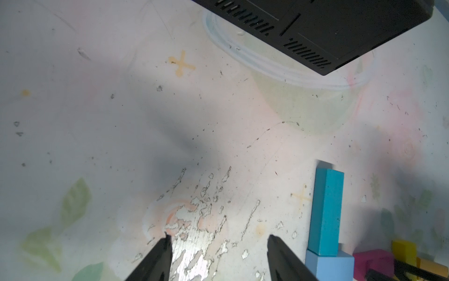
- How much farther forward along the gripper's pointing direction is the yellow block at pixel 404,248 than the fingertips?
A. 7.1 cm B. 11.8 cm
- A.
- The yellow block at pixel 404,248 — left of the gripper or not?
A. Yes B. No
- B.
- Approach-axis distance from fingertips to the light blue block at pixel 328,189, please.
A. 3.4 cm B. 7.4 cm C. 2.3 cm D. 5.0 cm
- B.
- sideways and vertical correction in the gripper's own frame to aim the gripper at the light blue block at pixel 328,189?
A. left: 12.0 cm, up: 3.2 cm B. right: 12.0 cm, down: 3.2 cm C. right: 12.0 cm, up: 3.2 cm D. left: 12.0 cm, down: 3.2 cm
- B.
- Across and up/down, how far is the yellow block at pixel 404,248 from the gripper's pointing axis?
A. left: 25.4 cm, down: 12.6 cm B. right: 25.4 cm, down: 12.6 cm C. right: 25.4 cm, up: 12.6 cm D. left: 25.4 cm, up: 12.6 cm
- B.
